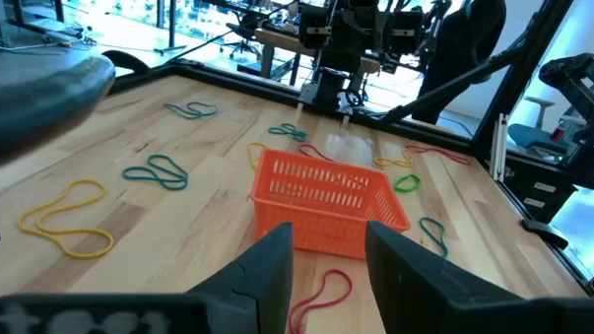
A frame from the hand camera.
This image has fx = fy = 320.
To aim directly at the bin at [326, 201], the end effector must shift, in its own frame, down.
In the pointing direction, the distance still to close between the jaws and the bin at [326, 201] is 27.2 cm.
